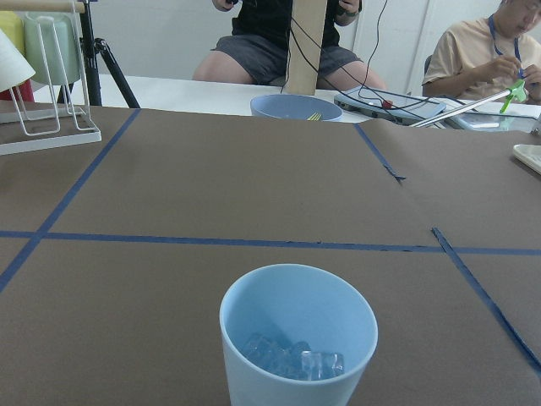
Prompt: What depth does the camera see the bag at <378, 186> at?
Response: No bag in view, so I can't say.

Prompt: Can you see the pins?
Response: no

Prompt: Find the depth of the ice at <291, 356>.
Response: 22.8 cm

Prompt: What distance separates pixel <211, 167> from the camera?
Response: 52.7 cm

